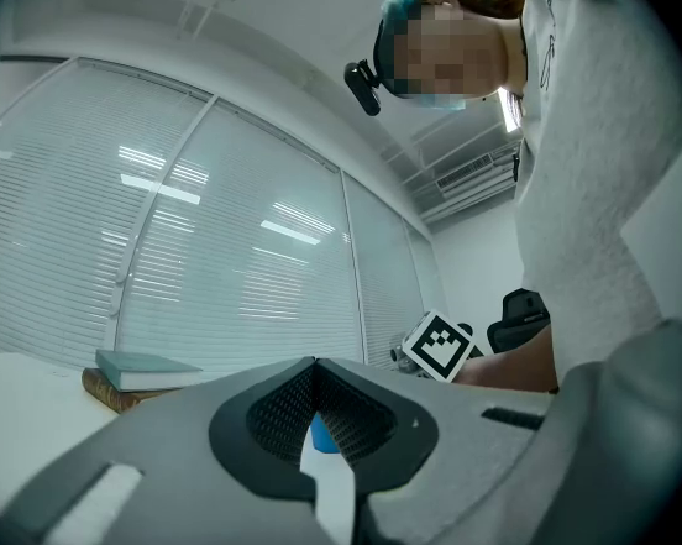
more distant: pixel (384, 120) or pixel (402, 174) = pixel (402, 174)
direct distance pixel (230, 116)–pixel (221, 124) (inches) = 5
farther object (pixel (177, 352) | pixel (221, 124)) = pixel (221, 124)
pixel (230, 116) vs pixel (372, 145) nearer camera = pixel (230, 116)
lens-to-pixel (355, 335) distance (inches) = 41
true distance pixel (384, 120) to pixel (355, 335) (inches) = 101
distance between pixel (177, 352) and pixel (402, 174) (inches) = 138
